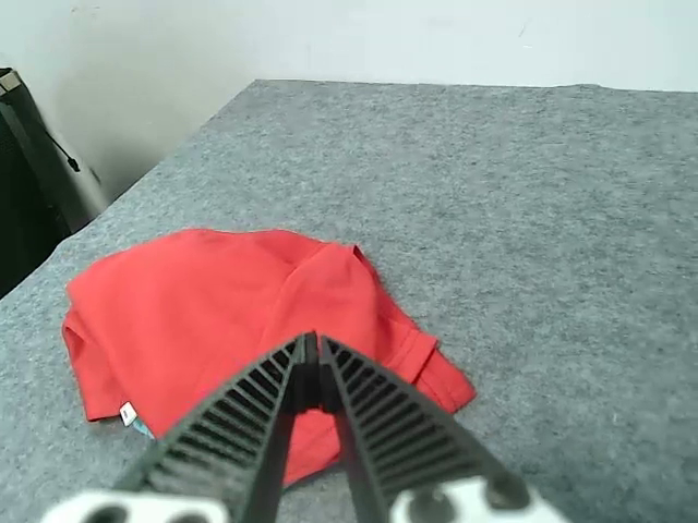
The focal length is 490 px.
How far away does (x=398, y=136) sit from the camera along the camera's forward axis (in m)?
0.454

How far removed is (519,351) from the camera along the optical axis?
27.2 centimetres

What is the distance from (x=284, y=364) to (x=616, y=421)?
0.623ft

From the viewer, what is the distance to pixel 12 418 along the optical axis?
0.316 metres

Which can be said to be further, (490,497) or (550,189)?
(550,189)

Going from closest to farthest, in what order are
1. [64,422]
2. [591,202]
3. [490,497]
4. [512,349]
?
[490,497], [512,349], [64,422], [591,202]

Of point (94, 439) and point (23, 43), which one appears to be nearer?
point (94, 439)

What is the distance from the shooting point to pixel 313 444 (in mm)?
232

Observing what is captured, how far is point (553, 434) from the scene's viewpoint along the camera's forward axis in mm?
238

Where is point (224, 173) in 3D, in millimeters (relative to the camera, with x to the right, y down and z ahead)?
(-118, -85, 473)

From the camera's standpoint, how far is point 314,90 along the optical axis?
55.9 centimetres

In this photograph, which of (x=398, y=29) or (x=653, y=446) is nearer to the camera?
(x=653, y=446)

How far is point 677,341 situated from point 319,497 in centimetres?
20.0

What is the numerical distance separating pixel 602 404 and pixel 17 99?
1008 mm

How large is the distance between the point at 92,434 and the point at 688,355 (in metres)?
0.334

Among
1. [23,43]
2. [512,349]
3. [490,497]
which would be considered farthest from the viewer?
[23,43]

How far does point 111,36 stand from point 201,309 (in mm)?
582

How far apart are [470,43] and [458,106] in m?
0.059

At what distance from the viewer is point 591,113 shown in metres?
0.414

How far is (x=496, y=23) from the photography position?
0.443 metres

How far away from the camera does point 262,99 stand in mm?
570

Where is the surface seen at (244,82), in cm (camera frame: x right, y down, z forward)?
(-13.0, -23.0, 62.8)

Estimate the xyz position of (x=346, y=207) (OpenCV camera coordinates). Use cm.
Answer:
(-0.1, -4.4, 39.6)
